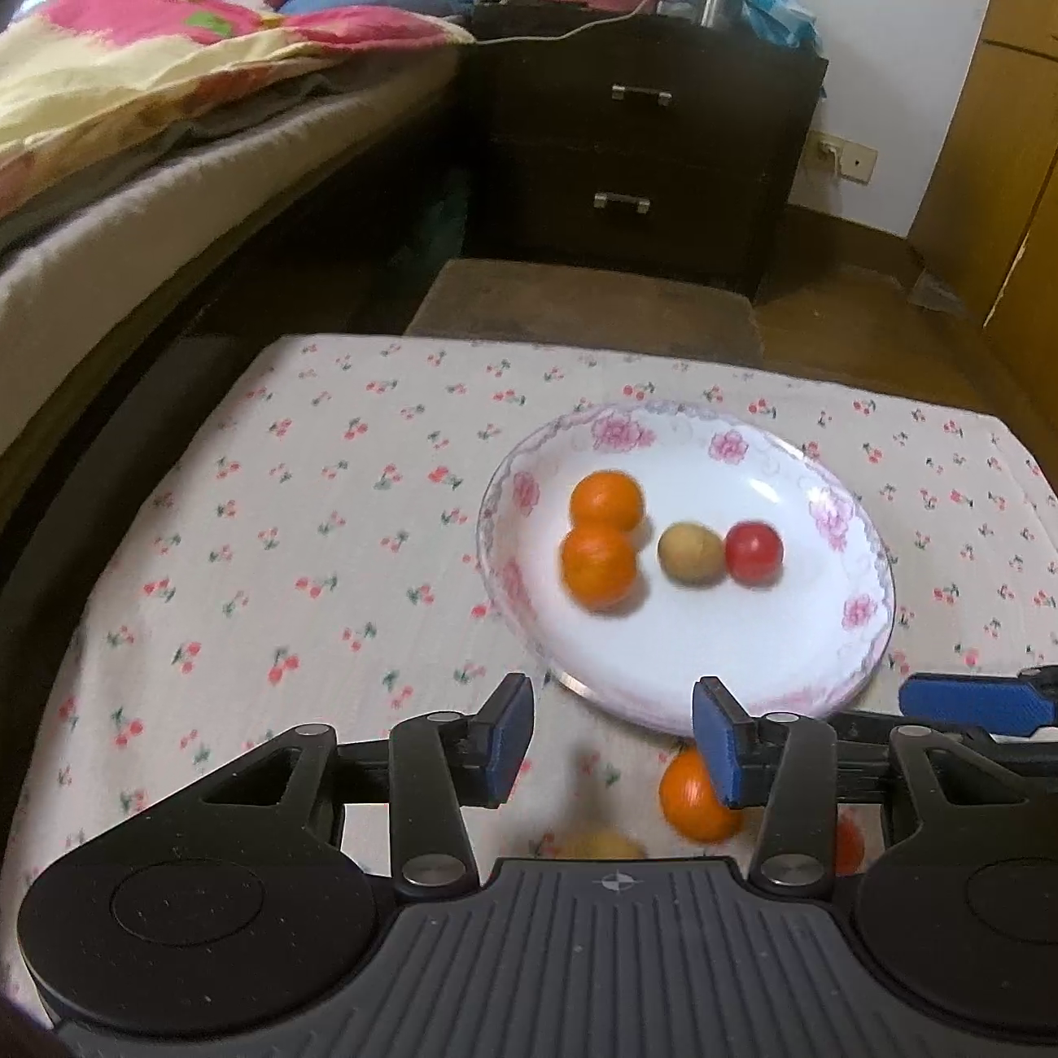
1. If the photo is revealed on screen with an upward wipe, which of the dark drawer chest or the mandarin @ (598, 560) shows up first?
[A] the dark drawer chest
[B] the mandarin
B
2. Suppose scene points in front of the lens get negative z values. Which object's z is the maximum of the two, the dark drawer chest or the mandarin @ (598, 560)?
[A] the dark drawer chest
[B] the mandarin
B
